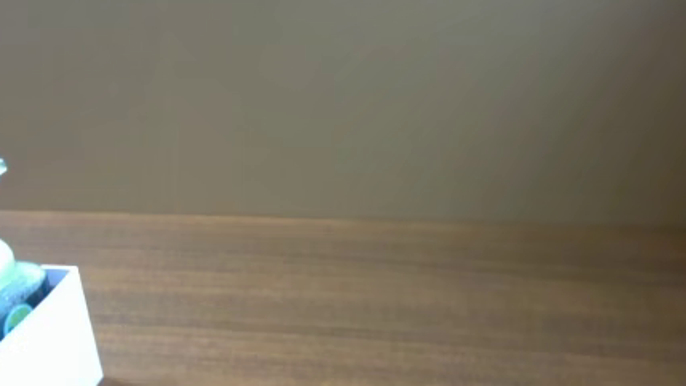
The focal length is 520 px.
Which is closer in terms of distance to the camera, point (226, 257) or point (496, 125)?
point (226, 257)

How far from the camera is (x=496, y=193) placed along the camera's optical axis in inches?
24.36

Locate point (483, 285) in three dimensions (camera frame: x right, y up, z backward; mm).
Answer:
(134, -89, -493)

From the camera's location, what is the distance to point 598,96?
1.875 ft

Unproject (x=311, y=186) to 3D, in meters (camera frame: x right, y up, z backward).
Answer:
(-0.039, 0.007, -0.624)

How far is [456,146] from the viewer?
59.8cm

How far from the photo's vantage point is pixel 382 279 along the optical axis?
1.639 feet

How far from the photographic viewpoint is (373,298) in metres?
0.469

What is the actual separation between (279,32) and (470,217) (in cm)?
30.6

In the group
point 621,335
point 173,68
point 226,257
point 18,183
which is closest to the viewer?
point 621,335

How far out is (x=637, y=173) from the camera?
60.4 centimetres

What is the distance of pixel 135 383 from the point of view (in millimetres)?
360

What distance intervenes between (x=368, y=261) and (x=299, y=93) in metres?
0.200

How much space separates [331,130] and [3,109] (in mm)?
383

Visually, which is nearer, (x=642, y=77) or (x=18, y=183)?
(x=642, y=77)

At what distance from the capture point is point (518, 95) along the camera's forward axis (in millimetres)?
573

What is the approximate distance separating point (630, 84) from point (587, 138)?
6.9cm

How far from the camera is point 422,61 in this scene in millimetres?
563

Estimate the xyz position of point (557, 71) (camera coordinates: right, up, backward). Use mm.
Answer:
(226, 128, -562)

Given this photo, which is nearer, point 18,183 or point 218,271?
point 218,271

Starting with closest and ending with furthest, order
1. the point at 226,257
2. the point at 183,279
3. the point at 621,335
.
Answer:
the point at 621,335 → the point at 183,279 → the point at 226,257

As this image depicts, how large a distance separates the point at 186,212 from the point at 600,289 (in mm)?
469

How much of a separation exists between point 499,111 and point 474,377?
1.030 feet
